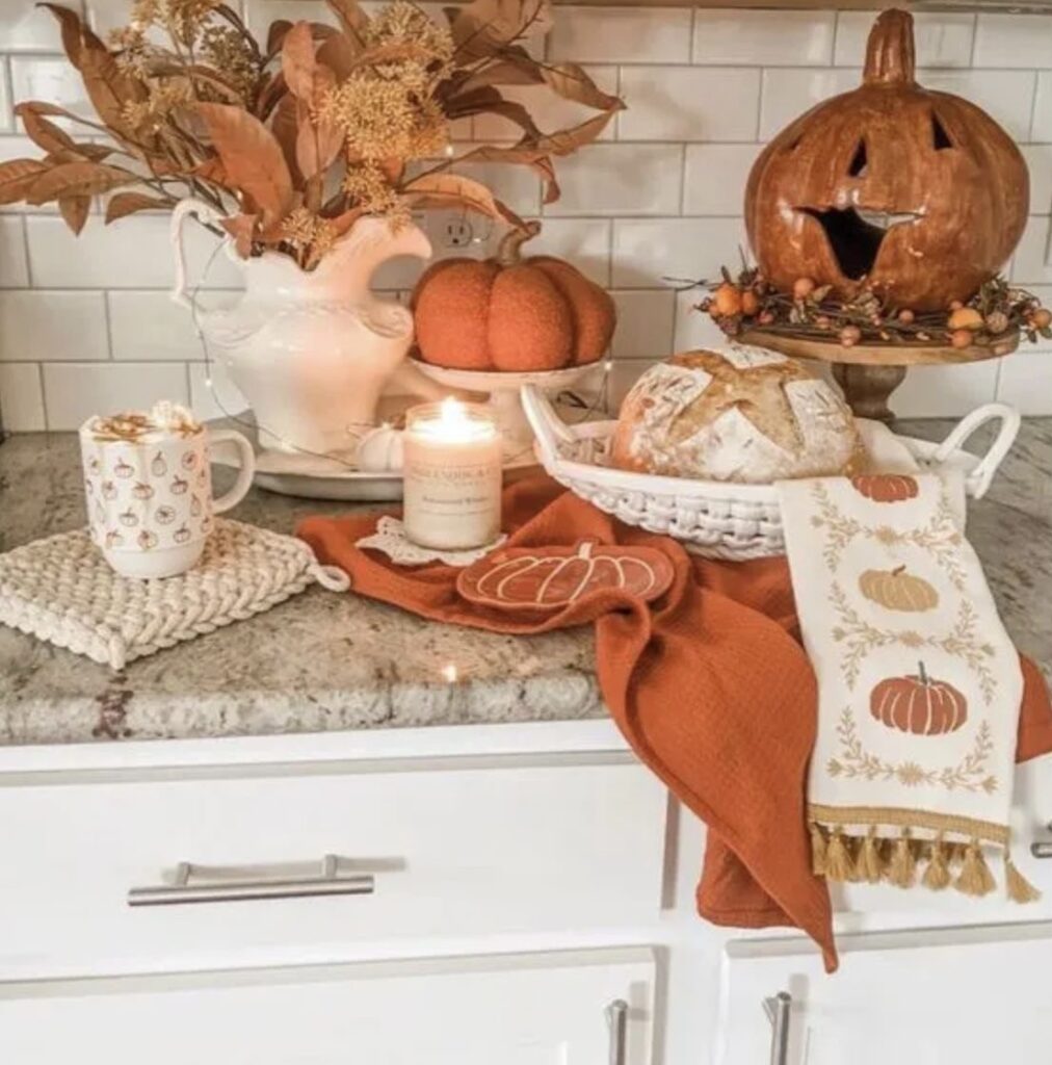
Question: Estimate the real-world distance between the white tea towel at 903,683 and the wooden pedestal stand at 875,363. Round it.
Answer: About 0.5 meters.

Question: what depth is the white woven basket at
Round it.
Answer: About 1.8 meters.

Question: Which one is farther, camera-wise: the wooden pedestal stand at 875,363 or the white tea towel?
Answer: The wooden pedestal stand.

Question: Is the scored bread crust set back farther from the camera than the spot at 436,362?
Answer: No.

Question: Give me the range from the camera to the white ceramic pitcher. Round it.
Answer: About 2.0 meters.

